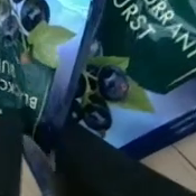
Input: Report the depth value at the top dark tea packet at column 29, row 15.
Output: In this image, the depth of the top dark tea packet at column 29, row 15 is roughly 10.9 centimetres.
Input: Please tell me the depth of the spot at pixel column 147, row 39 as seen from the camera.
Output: Looking through the camera, the spot at pixel column 147, row 39 is about 9.7 centimetres away.
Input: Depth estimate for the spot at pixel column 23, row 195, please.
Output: Looking through the camera, the spot at pixel column 23, row 195 is about 12.7 centimetres away.
